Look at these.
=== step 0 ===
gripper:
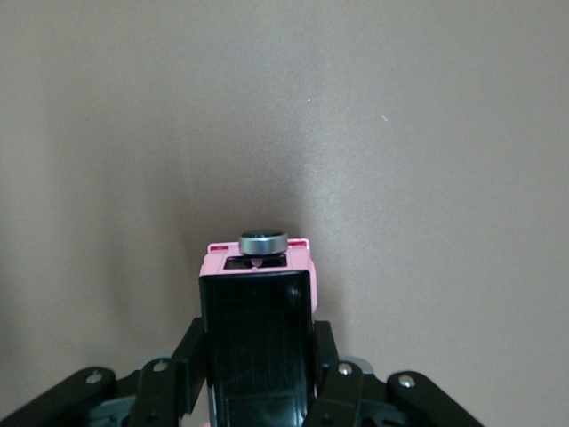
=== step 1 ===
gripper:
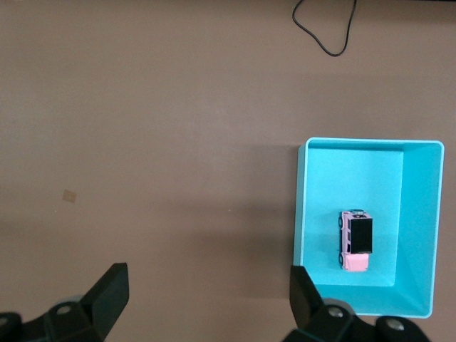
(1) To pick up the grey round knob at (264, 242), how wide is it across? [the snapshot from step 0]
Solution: 10 millimeters
